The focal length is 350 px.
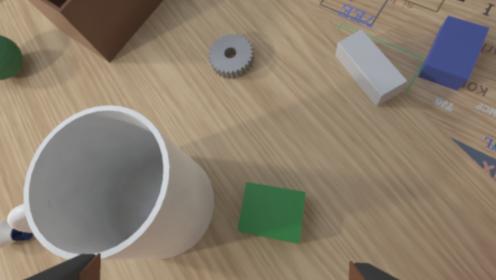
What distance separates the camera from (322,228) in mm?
265

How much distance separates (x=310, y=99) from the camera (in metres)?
0.297

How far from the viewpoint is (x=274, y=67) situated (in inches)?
12.22

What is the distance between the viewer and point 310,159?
0.925 feet

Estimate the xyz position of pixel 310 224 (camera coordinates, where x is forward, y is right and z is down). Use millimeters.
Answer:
(267, 46, 62)

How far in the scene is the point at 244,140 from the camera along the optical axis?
0.963 feet

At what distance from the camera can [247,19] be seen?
33.0cm

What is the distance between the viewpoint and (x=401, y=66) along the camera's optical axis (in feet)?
0.971

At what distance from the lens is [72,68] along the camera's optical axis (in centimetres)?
33.9

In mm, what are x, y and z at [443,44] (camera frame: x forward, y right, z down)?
(276, 151, -74)

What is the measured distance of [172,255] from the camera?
0.850 ft

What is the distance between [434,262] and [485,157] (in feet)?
0.282

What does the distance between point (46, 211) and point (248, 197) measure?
0.132 metres

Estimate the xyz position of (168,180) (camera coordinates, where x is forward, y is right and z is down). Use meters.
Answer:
(0.179, -0.041, 0.021)
